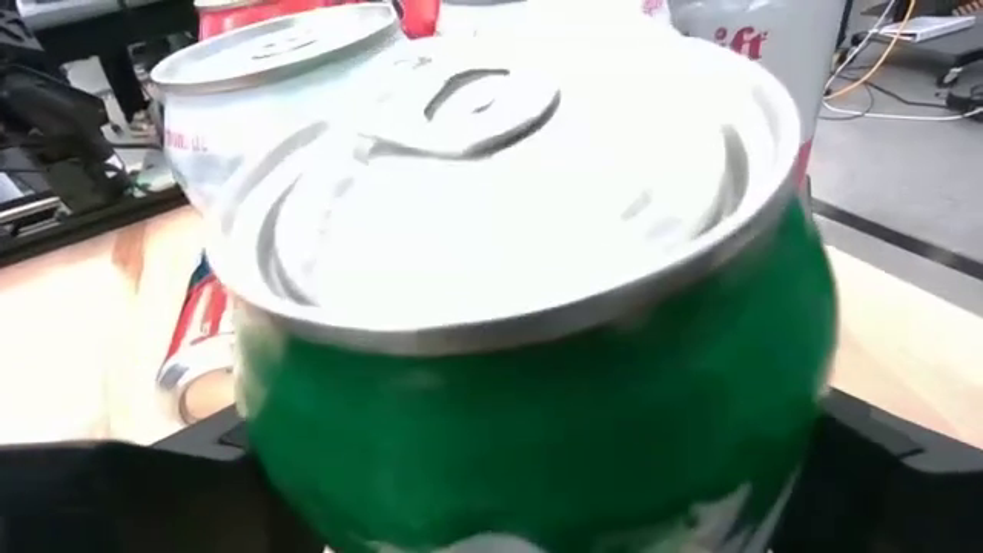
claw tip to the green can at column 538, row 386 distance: 6 cm
